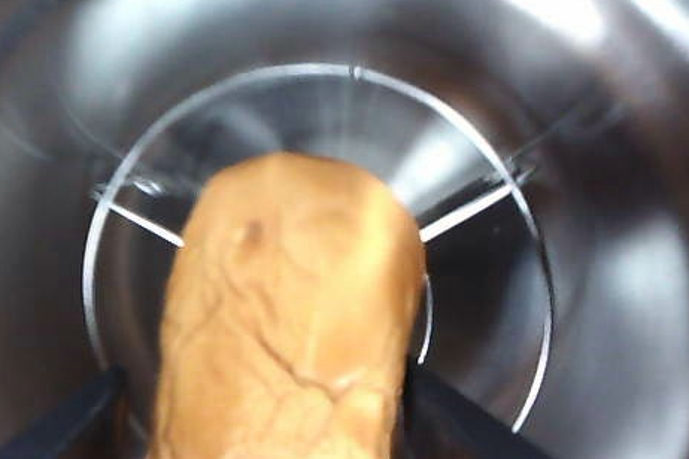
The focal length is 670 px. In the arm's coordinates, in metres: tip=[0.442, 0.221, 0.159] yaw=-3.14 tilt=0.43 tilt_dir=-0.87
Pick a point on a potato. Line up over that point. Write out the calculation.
Potato: at (279, 364)
Going straight down, the gripper lands at: (266, 387)
Offset right in the image ≈ 0.006 m
Offset up in the image ≈ 0.009 m
Image right, in the arm's axes = (cos(yaw), sin(yaw)) = (cos(-3.14), sin(-3.14)) = (-1.000, -0.002)
Image up, in the arm's axes = (-sin(yaw), cos(yaw)) = (0.002, -1.000)
Move = offset right × image right + offset up × image up = 0.006 × (-1.000, -0.002) + 0.009 × (0.002, -1.000) = (-0.006, -0.009) m
Goal = tip + move = (0.442, 0.221) + (-0.006, -0.009) = (0.436, 0.212) m
Distance to move = √((-0.006)² + (-0.009)²) = 0.011 m
Lined up before moving (within 0.02 m)? 0.011 < 0.02, so yes
